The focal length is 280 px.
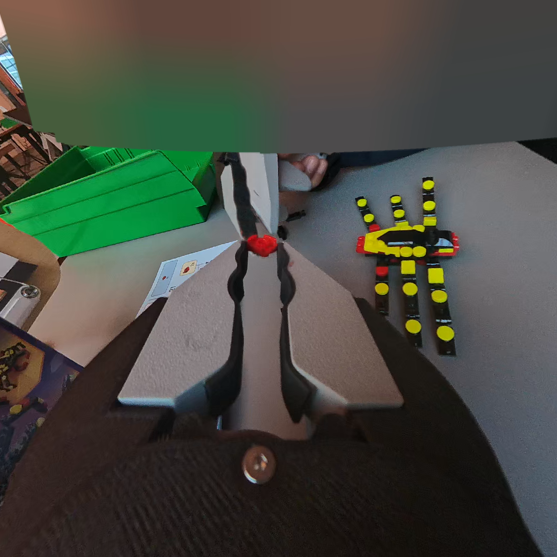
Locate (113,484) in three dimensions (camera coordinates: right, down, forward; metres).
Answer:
(-0.028, 0.035, 0.047)

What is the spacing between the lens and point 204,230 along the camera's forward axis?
34.0 centimetres

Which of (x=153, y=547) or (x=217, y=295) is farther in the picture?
(x=217, y=295)

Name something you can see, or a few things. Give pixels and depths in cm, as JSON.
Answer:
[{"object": "green bin", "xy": [111, 197], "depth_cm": 31.9}, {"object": "worktop", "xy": [505, 261], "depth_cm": 19.4}, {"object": "black-and-yellow model", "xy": [408, 254], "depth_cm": 19.7}, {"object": "small red brick", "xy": [262, 244], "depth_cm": 14.5}]

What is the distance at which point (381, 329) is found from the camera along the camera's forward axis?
0.085 m

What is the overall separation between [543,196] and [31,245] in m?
0.447

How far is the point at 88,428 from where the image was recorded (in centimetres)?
5.7

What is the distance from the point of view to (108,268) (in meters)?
0.351

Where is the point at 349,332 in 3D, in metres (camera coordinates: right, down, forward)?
(0.020, 0.015, 0.083)

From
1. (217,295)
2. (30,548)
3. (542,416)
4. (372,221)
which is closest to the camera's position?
(30,548)

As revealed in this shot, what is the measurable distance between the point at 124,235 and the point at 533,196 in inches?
17.19

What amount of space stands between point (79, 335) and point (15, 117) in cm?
262.4

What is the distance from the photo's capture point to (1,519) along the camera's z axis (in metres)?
0.045

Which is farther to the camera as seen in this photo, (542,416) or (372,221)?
(372,221)

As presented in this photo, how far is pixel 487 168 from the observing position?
25.9cm

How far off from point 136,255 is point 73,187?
103mm

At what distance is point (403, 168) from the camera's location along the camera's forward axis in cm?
29.7

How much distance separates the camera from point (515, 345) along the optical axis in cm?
16.0
